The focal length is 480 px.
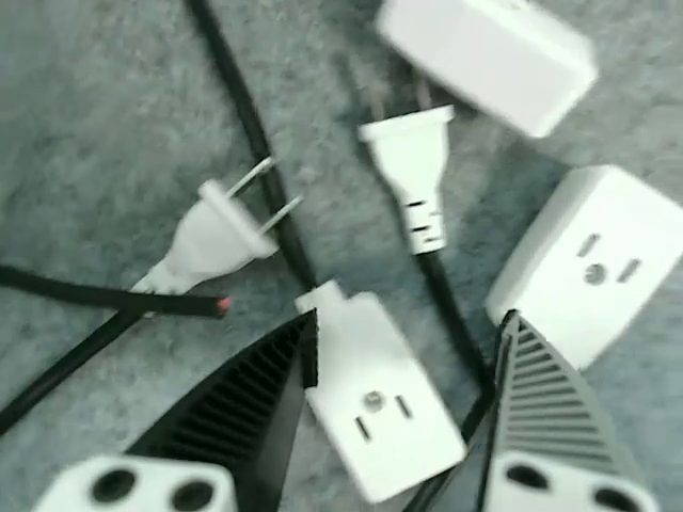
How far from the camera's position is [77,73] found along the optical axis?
0.442 feet

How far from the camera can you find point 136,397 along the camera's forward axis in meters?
0.142

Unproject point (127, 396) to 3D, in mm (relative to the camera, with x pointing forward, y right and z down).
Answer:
(142, -62, 41)

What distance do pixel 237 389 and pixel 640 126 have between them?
12.7 centimetres

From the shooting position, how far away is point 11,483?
14.4cm

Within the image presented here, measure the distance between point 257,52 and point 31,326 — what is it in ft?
0.334

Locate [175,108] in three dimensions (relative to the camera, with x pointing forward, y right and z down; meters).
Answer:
(0.136, -0.046, -0.042)

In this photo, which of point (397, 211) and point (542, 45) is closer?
point (542, 45)

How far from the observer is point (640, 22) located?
13.3cm

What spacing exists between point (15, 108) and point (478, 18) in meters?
0.126

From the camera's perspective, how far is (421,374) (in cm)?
12.2

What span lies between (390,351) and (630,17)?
4.44 inches

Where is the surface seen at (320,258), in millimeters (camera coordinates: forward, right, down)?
(139, -6, 1)

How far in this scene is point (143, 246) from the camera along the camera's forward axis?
0.454 feet

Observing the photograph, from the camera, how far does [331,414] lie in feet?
0.404

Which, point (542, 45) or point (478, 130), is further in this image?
point (478, 130)

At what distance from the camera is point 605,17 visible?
0.132m

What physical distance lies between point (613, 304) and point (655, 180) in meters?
0.042

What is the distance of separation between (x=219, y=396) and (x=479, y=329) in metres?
0.079

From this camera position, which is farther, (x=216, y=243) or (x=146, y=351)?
(x=146, y=351)

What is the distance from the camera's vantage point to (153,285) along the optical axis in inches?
4.98
